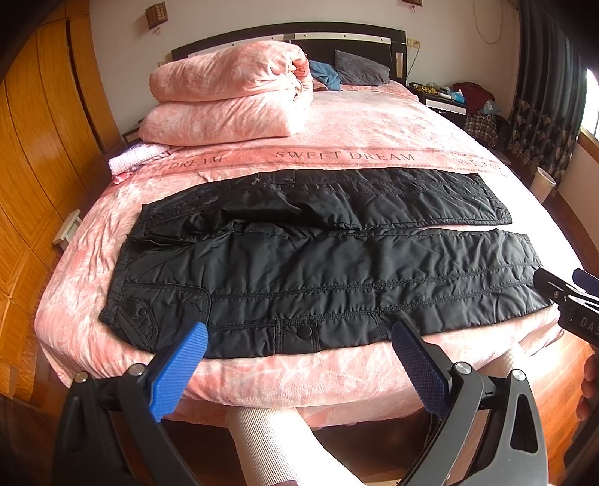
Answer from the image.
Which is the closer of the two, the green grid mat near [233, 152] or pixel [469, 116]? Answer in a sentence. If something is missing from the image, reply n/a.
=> n/a
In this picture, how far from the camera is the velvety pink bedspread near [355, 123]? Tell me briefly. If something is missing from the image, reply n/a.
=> Estimated at 77.4 centimetres.
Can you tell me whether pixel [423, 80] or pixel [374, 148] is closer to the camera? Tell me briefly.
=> Looks like pixel [374, 148].
